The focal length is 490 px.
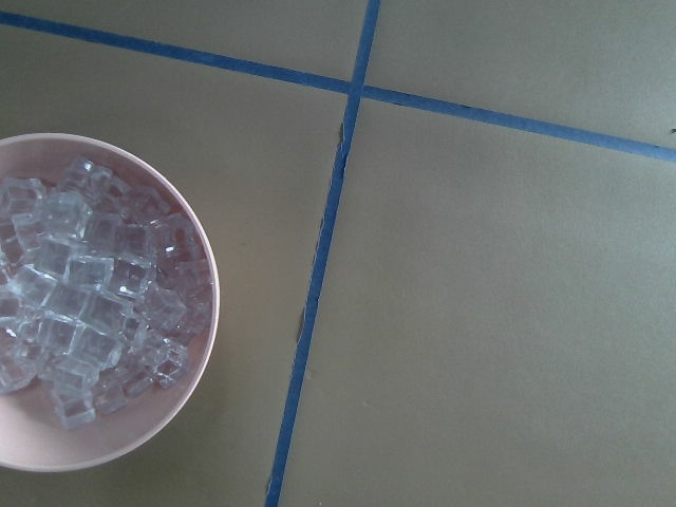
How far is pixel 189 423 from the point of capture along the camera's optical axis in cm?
38.6

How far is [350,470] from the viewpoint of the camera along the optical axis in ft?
1.276

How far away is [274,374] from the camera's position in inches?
15.30

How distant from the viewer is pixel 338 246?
39.1cm

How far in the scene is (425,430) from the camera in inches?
15.40

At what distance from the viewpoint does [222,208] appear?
389 millimetres

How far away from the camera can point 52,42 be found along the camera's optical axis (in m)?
0.388

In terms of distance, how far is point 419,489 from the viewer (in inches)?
15.37

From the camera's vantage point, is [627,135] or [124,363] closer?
[124,363]

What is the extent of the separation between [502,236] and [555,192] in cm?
5.6

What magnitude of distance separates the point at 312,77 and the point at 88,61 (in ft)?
0.586

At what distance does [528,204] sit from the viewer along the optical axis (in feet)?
1.297

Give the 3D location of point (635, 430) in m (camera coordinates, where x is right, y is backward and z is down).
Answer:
(0.241, -0.395, 0.145)

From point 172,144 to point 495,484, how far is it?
1.232ft

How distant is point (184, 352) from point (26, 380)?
4.32 inches

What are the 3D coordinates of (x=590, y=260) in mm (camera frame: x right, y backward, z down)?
(204, -396, 7)

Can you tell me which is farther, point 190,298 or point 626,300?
point 626,300

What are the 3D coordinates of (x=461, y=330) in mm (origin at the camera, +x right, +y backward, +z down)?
(98, -393, 63)

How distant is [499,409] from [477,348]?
0.052 metres

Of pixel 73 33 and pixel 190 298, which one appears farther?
pixel 73 33

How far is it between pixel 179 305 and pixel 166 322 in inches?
0.57
